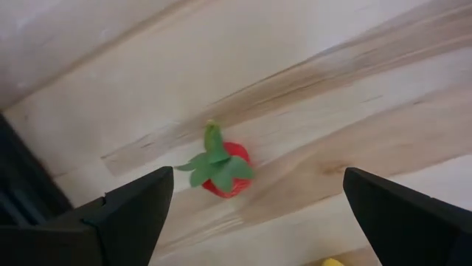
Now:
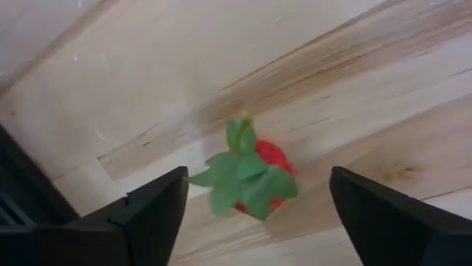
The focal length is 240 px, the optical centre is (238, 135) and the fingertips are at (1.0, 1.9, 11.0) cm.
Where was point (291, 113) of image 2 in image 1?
[258, 124]
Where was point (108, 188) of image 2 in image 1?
[108, 183]
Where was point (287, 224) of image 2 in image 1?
[256, 212]
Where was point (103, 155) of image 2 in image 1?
[106, 155]
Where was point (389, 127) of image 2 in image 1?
[330, 135]
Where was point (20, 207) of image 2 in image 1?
[31, 201]
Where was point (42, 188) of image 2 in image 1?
[45, 184]
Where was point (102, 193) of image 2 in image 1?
[101, 187]
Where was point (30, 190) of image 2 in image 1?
[34, 185]
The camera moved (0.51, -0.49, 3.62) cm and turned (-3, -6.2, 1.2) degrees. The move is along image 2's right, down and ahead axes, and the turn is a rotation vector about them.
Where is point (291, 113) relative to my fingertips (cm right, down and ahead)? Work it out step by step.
Match in image 1: (258, 124)
Lens distortion: small
With the camera's turn undone = (258, 124) rotated by (3, 6.2, -1.2) degrees = (284, 110)
Shift in x = 284 - 291 = -7 px, too small to triangulate
Estimated depth ≈ 10.4 cm
Right of the camera = (x - centre x) * depth / focal length = (291 - 238) * 10.4 / 240 = 2.3 cm
Down from the camera = (y - centre y) * depth / focal length = (113 - 135) * 10.4 / 240 = -1.0 cm
From the fingertips = (right, down, depth) - fingertips = (2.3, -1.0, 10.4) - (1.0, 1.9, 11.0) = (1.3, -2.9, -0.6) cm
Is that point where the fingertips would close? no
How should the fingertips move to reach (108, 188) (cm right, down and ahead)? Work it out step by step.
Match in image 1: (108, 183)
Lens distortion: small
With the camera's turn undone = (108, 183) rotated by (3, 6.2, -1.2) degrees = (142, 170)
Shift in x = 142 - 108 = 34 px
Pixels from centre = 142 - 238 = -96 px
Depth = (focal length * move right - pixels from centre * move ahead) / shift = (240 * 0.51 - (-96) * 3.62) / 34 = (122.4 - (-347.52)) / 34 = 469.92 / 34 = 13.8 cm
Right of the camera = (x - centre x) * depth / focal length = (108 - 238) * 13.8 / 240 = -7.5 cm
Down from the camera = (y - centre y) * depth / focal length = (188 - 135) * 13.8 / 240 = 3.0 cm
From the fingertips = (right, down, depth) - fingertips = (-7.5, 3.0, 13.8) - (1.0, 1.9, 11.0) = (-8.5, 1.1, 2.8) cm
Is that point where the fingertips would close? no
